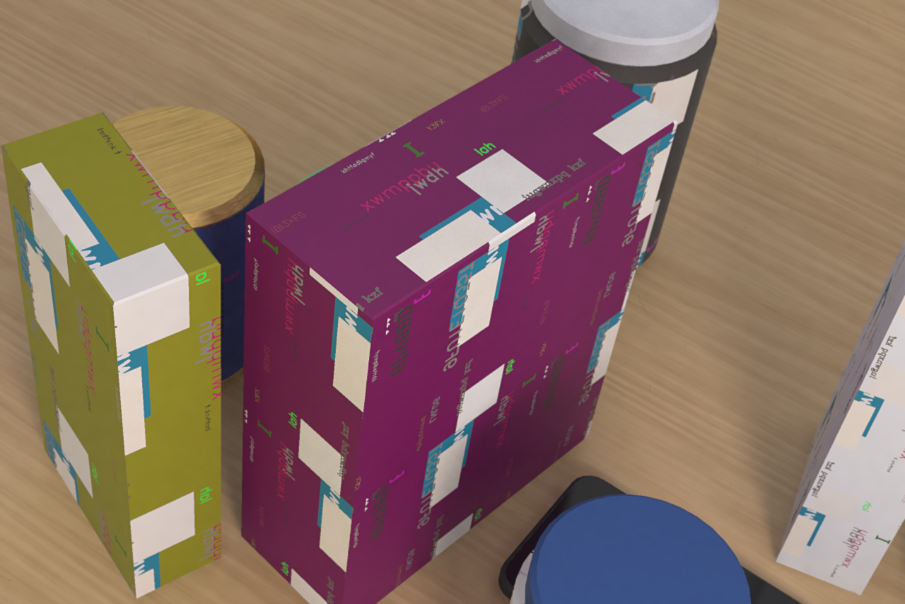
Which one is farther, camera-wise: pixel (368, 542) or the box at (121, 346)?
Pixel (368, 542)
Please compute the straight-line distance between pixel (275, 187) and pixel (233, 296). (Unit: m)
0.142 metres
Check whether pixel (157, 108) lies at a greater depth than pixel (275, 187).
Nope
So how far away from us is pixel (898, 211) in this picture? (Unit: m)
0.814 metres
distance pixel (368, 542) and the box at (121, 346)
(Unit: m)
0.132 metres
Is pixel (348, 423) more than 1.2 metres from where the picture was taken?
Nope
